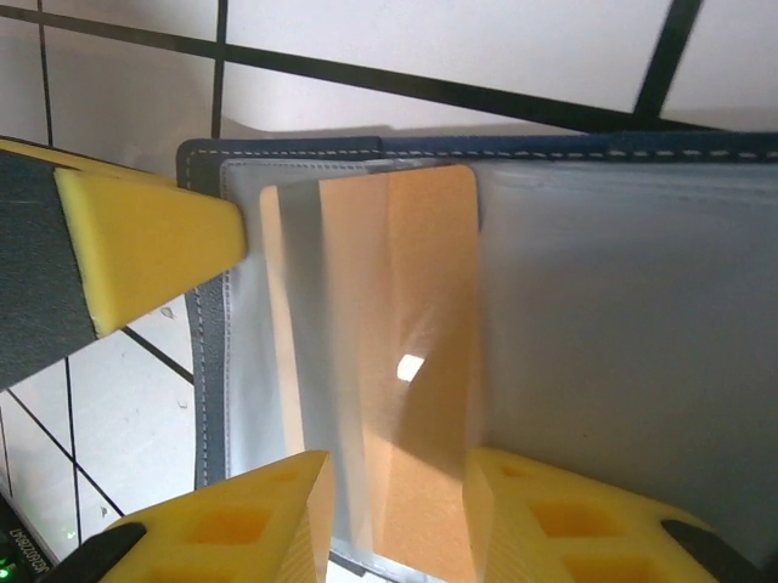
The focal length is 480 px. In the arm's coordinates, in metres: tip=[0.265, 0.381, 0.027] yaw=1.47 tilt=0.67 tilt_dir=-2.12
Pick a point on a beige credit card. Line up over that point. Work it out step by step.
Beige credit card: at (371, 255)
Going straight down, the gripper lands at: (426, 452)
Error right in the picture ≈ -0.011 m
Error up in the picture ≈ 0.041 m
Picture right, in the arm's axes = (cos(yaw), sin(yaw)) = (cos(1.47), sin(1.47)) = (0.101, 0.995)
Picture up, in the arm's axes = (-sin(yaw), cos(yaw)) = (-0.995, 0.101)
Move = error right × picture right + error up × picture up = -0.011 × (0.101, 0.995) + 0.041 × (-0.995, 0.101) = (-0.042, -0.007) m
New position = tip + move = (0.265, 0.381) + (-0.042, -0.007) = (0.223, 0.374) m
Length of the move = √((-0.042)² + (-0.007)²) = 0.043 m
Lined up to begin with (within 0.02 m)? 0.043 ≥ 0.02, so no
